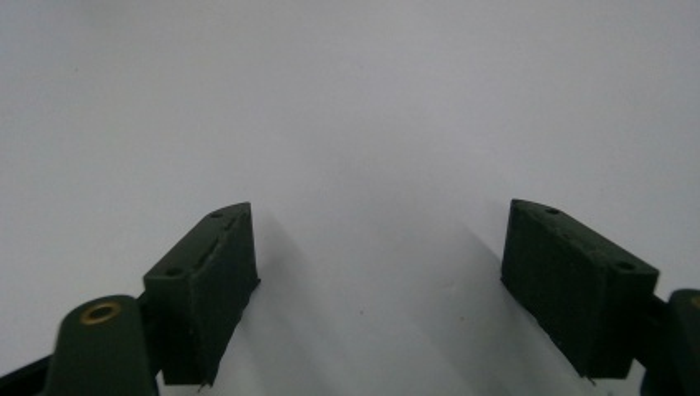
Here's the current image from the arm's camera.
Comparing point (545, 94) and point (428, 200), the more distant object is point (545, 94).
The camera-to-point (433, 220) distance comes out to 4.4 inches.
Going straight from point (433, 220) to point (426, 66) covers 2.7 inches.
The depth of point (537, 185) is 4.6 inches.
